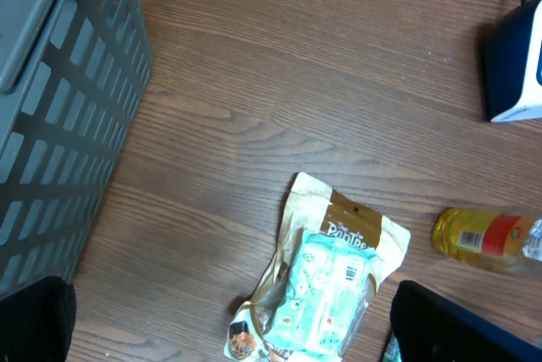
The grey basket at (23, 83) sits 12.2 cm from the gripper's fingertips.
Lining my fingers up with the bottle at (494, 240) takes a sideways move of 25.7 cm to the right.
